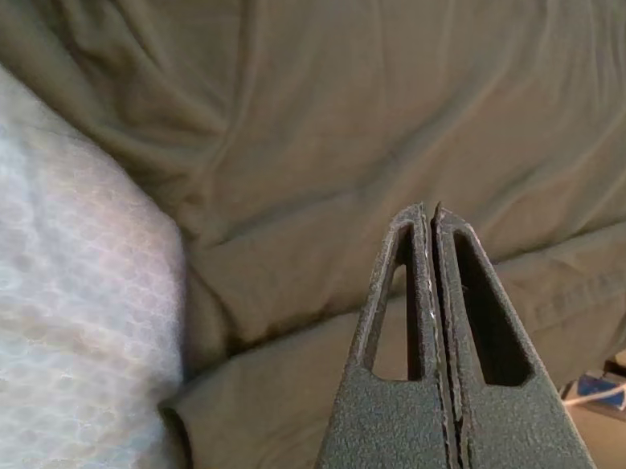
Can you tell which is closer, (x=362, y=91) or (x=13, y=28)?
(x=13, y=28)

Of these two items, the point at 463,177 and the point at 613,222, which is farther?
the point at 613,222

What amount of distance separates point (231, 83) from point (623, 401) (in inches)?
59.16

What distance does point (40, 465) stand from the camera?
0.208m

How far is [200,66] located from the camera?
0.735 ft

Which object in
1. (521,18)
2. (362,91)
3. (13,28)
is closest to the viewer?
(13,28)

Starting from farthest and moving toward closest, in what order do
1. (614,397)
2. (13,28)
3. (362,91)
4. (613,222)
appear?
(614,397), (613,222), (362,91), (13,28)

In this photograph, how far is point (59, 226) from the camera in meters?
0.203

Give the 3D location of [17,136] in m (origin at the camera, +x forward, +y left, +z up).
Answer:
(0.194, 0.100, 0.033)

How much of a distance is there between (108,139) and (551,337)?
36.7cm

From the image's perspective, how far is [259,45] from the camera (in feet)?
0.781

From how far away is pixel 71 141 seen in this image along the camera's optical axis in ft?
0.672

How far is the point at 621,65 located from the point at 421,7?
25.1 cm

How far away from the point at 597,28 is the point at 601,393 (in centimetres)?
127.2

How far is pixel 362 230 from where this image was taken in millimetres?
284

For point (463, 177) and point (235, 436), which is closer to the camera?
point (235, 436)

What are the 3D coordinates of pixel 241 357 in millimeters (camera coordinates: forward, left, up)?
(240, 31, -55)

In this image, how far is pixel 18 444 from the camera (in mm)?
203

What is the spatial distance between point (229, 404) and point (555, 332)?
0.998 feet

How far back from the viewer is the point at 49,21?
7.68 inches

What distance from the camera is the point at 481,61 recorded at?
0.339 metres

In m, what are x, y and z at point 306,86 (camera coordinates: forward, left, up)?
(0.260, 0.002, 0.072)
